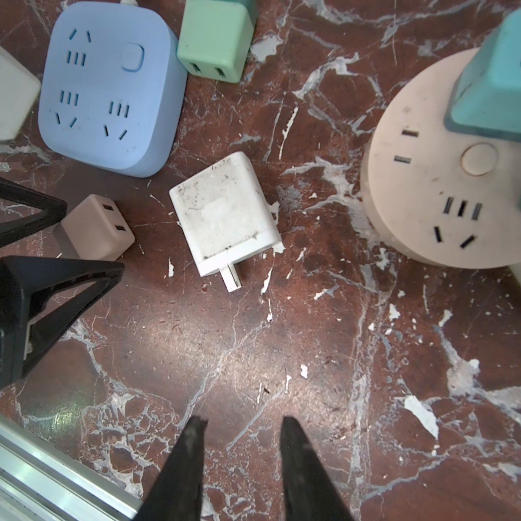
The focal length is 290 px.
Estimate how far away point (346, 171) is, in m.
0.19
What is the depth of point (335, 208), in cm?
19.0
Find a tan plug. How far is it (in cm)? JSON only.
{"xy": [96, 226], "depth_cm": 21.3}
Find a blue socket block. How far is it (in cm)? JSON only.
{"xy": [111, 86], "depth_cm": 19.5}
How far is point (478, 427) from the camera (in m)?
0.17
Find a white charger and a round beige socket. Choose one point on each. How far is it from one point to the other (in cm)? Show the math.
White charger: at (224, 216), depth ~ 17.8 cm
Round beige socket: at (432, 189), depth ~ 15.0 cm
Offset across the image ~ 10.8 cm
Depth offset = 17.8 - 15.0 = 2.8 cm
Total distance = sqrt(offset across the image**2 + depth offset**2) = sqrt(10.8**2 + 2.8**2) = 11.2 cm
